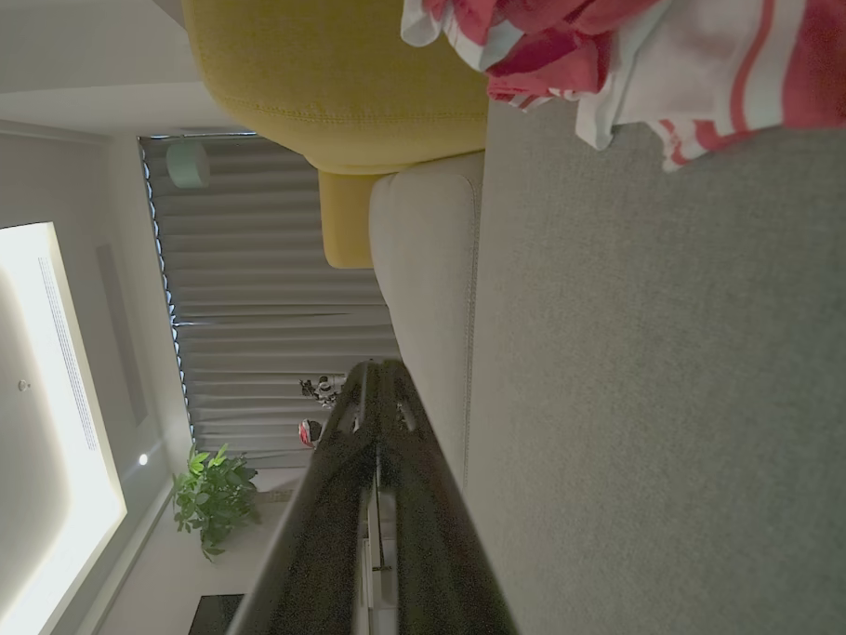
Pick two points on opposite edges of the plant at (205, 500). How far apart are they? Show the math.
Real size ≈ 66.9 cm
Edges: (177, 525), (246, 467)
Size in the image = √((246 - 177)² + (525 - 467)²) = 90 px
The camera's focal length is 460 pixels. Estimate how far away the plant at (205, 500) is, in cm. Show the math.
Distance = focal length × real size / size in the image = 460 × 66.9 / 90 = 341.9 cm
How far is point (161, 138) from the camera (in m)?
3.489
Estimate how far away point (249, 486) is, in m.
3.713
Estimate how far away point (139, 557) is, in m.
3.533
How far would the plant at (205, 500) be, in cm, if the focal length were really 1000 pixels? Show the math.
Distance = focal length × real size / size in the image = 1000 × 66.9 / 90 = 743.3 cm
